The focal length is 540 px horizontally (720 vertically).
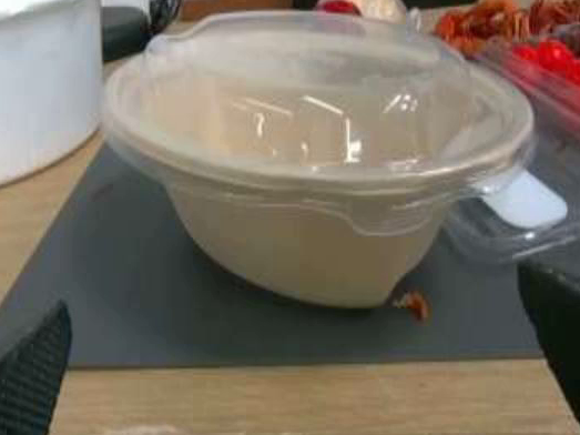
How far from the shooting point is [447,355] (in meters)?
0.227

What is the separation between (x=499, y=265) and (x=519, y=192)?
0.052m

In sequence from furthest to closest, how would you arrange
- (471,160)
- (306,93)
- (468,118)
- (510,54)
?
(510,54) → (306,93) → (468,118) → (471,160)

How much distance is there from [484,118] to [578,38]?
296 mm

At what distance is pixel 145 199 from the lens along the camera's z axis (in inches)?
13.64

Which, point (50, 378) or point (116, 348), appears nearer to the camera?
point (50, 378)

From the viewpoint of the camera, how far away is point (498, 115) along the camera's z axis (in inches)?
8.82

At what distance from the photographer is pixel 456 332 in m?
0.238

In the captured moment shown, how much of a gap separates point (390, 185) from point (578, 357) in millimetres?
91

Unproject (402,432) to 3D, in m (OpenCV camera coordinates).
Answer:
(0.041, 0.060, 0.202)

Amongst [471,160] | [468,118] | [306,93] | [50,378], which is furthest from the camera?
[306,93]

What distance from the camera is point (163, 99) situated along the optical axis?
28.2cm

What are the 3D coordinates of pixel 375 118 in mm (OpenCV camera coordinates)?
(41, -36, 270)

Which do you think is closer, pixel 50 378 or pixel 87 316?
pixel 50 378

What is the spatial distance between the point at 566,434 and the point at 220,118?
0.192 m

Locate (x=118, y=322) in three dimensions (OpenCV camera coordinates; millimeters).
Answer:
(-84, 38, 254)

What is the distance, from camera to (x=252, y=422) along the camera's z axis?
0.208m

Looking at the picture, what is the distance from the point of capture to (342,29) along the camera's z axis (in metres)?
0.304

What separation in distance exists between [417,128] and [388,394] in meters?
0.093

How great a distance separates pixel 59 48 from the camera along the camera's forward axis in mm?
369

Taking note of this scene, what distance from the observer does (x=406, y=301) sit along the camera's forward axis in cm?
25.1

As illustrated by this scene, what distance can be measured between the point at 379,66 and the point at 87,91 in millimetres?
246
